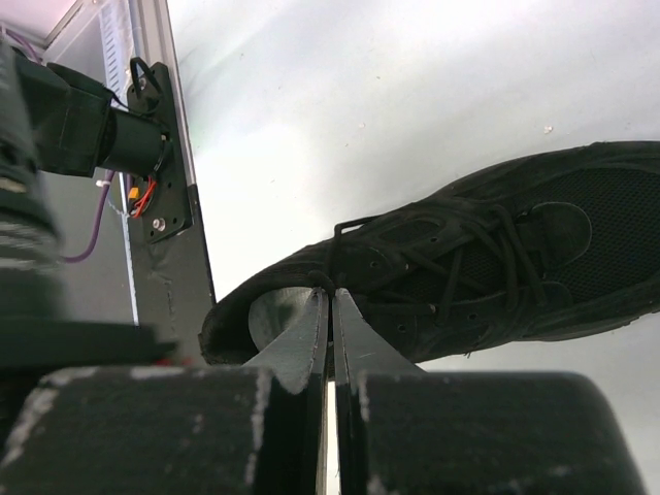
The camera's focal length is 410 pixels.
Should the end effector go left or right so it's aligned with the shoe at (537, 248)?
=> right
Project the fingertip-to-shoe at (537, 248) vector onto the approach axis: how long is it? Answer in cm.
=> 3.1 centimetres
